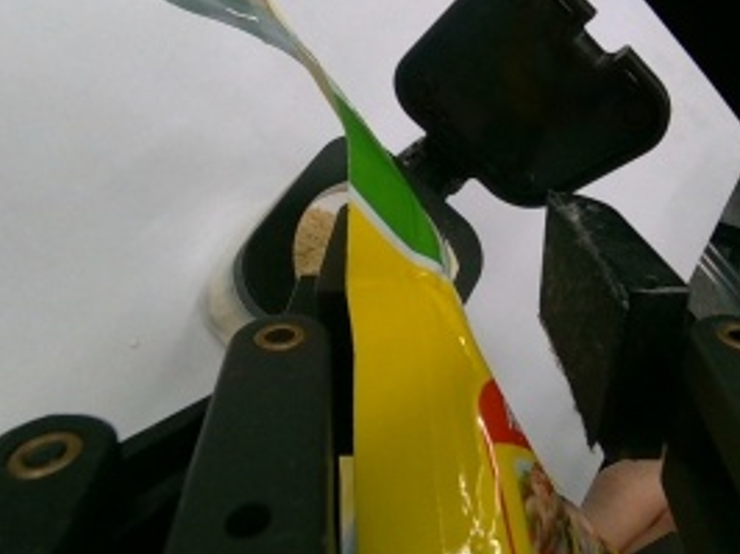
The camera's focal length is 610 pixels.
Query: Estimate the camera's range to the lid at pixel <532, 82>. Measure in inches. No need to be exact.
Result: I'd estimate 7 in.
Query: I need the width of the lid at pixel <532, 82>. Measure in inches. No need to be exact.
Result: Looks like 3 in.
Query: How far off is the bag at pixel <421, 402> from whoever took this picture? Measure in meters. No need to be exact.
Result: 0.07 m or so.
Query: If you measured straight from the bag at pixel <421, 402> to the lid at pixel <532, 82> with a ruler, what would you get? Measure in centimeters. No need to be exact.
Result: Around 13 cm, point to point.
